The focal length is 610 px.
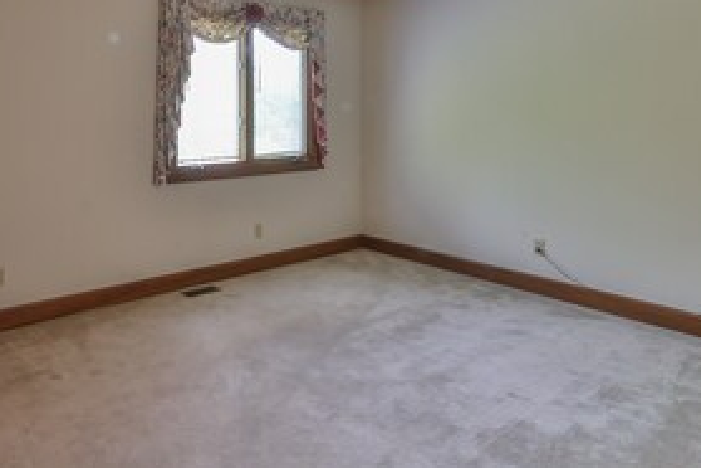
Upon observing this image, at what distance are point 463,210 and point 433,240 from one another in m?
0.40

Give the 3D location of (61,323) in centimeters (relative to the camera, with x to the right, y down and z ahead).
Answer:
(-178, 54, 358)

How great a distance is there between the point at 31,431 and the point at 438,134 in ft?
12.2

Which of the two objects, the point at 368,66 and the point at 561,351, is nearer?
the point at 561,351

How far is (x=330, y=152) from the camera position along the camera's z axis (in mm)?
5411

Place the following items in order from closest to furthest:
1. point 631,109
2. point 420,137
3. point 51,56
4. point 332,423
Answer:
point 332,423, point 51,56, point 631,109, point 420,137

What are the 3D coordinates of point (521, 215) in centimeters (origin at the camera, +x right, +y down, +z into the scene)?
(114, -20, 478)

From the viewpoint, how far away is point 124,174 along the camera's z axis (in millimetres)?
3907

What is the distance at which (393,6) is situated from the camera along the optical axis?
5212 mm

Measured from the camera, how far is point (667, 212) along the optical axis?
4.16 m

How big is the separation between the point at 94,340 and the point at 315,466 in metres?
1.58

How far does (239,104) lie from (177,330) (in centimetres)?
190

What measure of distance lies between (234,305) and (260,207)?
1028 millimetres

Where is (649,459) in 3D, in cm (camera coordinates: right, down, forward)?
(105, 78, 281)

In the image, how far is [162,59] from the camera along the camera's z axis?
12.7 feet

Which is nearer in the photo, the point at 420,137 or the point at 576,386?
the point at 576,386

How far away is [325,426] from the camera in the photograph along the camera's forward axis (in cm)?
279

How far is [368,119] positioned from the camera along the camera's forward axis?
5626mm

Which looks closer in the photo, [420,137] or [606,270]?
[606,270]

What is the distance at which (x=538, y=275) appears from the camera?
15.6ft

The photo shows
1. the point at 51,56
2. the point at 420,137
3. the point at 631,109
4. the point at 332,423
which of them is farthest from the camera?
the point at 420,137

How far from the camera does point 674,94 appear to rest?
3.98 meters

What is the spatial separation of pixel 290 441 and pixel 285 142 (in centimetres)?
293
